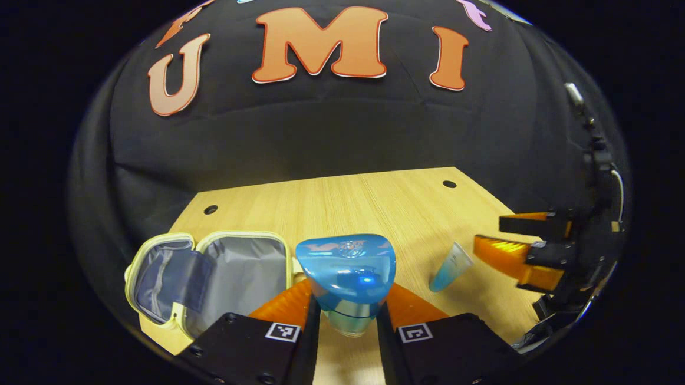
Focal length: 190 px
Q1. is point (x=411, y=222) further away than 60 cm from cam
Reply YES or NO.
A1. NO.

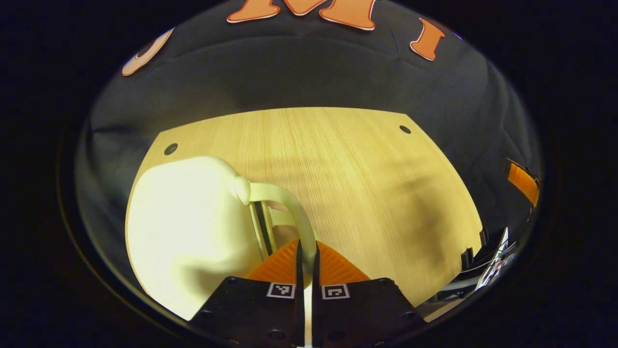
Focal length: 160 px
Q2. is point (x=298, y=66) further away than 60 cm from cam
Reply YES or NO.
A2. NO.

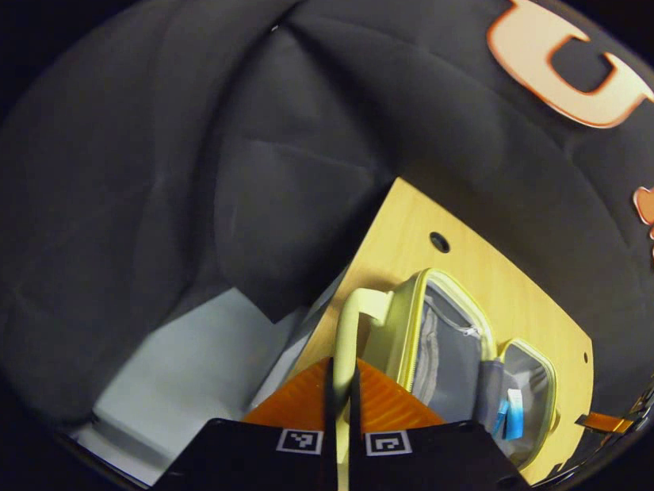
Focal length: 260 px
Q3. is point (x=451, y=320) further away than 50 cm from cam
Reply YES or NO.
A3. NO.

